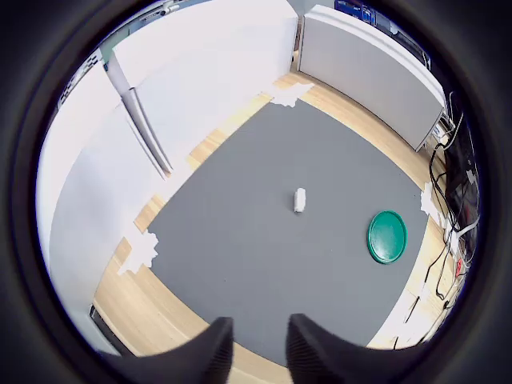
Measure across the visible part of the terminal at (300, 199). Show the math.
Real size ≈ 3.1 cm
Edges: (300, 188), (300, 212)
Size in pixels = 212 - 188 = 24 px
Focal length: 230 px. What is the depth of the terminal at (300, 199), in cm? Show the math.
Depth = focal length * real size / size in pixels = 230 * 3.1 / 24 = 29.7 cm
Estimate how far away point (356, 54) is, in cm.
28.2
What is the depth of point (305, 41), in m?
0.335
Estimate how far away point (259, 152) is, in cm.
34.4
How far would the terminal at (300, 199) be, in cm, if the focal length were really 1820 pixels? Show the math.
Depth = focal length * real size / size in pixels = 1820 * 3.1 / 24 = 235.1 cm
